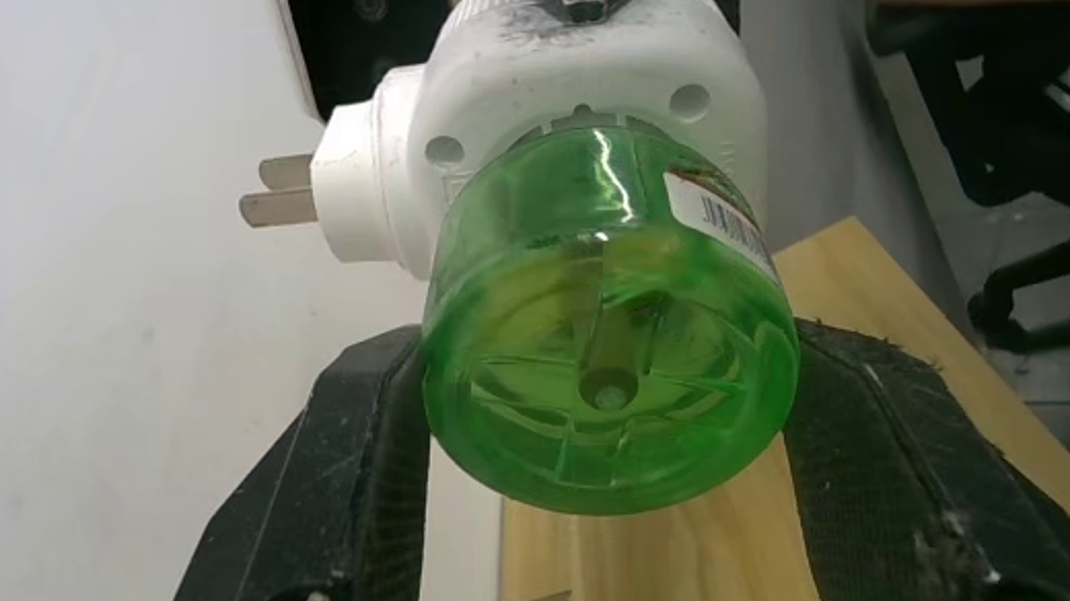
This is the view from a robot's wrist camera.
A grasp on the green liquid bottle requires a jaw opening of about 1.5 inches.
